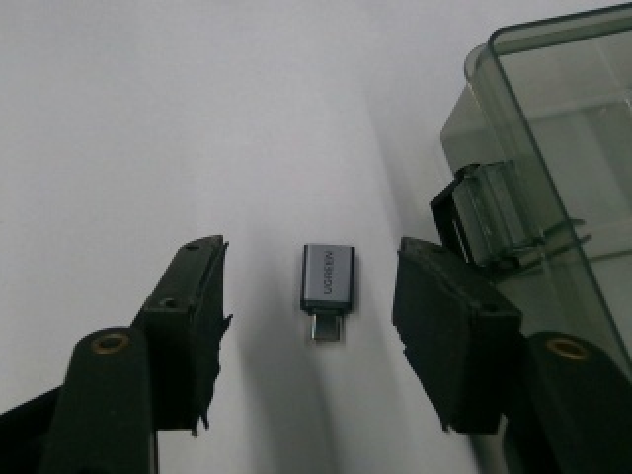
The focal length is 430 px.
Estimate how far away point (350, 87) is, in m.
0.146
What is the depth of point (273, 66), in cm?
15.1
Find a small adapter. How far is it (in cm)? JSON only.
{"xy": [328, 259], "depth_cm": 12.0}
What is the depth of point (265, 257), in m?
0.130
